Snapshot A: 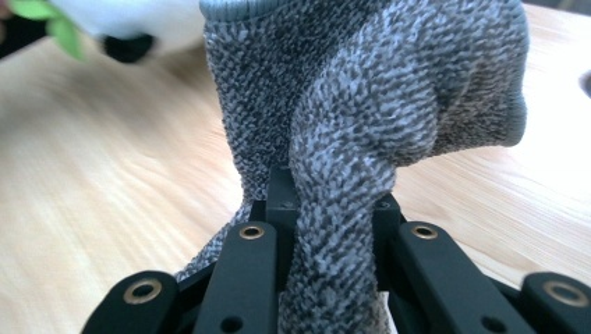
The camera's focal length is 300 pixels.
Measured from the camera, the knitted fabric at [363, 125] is 7 centimeters away.
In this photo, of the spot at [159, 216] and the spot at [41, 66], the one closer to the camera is the spot at [159, 216].
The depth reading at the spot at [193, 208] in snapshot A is 21 centimeters.
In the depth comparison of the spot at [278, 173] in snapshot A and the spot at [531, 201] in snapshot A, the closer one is the spot at [278, 173] in snapshot A.
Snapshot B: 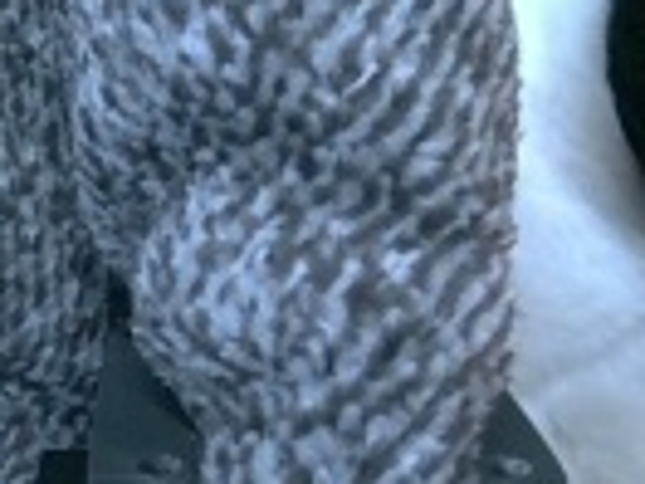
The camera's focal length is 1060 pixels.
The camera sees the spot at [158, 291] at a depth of 8 centimeters.
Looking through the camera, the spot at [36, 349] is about 11 centimeters away.
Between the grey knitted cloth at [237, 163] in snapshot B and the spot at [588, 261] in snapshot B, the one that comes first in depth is the grey knitted cloth at [237, 163] in snapshot B.
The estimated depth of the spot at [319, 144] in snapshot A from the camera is 8 centimeters.
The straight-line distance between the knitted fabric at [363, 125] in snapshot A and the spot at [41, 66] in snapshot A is 45 centimeters.
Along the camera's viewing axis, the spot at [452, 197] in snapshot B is 8 centimeters out.
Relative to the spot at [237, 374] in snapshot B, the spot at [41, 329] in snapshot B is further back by 3 centimeters.
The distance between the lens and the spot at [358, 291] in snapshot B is 8 centimeters.
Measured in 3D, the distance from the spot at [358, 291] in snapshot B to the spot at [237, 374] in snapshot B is 1 centimeter.
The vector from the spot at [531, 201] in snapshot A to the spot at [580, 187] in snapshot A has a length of 3 centimeters.
